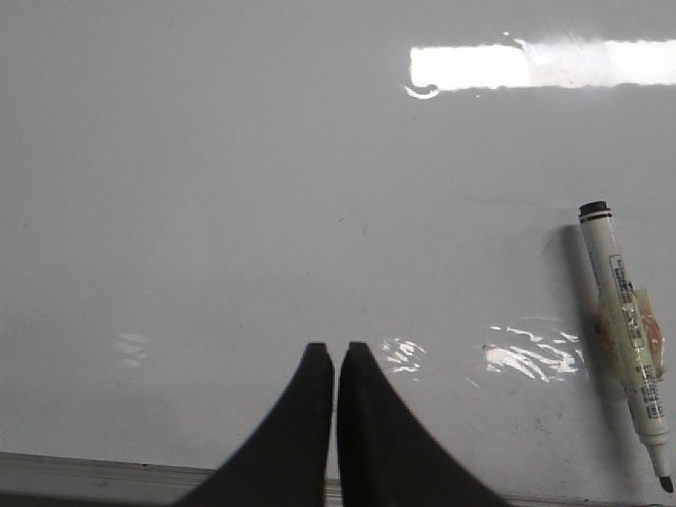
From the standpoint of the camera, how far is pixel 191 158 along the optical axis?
0.298m

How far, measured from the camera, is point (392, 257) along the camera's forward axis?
282mm

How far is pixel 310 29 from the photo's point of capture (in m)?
0.312

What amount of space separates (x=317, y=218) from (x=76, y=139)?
0.484 feet

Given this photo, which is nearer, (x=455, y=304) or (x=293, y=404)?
(x=293, y=404)

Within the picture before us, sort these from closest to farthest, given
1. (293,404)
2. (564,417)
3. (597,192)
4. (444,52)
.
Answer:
(293,404) < (564,417) < (597,192) < (444,52)

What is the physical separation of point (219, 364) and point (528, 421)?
0.528ft

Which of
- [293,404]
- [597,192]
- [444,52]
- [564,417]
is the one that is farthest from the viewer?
[444,52]

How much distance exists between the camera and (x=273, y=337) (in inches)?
10.94

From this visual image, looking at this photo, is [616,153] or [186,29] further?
[186,29]

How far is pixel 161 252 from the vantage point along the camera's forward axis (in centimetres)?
28.9

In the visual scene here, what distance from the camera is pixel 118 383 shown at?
278 mm

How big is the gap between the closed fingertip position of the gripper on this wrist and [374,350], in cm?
16.1

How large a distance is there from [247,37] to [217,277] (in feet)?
0.471

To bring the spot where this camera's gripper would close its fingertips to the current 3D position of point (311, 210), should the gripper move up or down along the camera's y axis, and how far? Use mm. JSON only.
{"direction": "up", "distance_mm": 45}

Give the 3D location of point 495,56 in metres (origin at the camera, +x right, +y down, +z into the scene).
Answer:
(0.091, -0.102, 0.304)

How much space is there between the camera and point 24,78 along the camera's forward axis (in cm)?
31.2

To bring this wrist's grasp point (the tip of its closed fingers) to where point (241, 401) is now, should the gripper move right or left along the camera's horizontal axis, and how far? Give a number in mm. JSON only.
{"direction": "left", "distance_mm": 50}

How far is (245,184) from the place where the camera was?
29.4cm

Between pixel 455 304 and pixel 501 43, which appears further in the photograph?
pixel 501 43

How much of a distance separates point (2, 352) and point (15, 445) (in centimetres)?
4.9

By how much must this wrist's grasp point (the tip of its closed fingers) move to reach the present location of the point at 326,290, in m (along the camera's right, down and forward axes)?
(-0.006, -0.001, 0.165)

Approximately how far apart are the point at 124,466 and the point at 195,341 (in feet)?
0.233

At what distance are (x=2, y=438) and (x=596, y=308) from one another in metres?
0.317

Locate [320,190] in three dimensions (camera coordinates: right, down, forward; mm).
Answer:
(-10, -24, 292)

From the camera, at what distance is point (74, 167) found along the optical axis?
0.985ft

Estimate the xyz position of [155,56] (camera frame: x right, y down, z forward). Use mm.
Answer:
(-108, -104, 311)
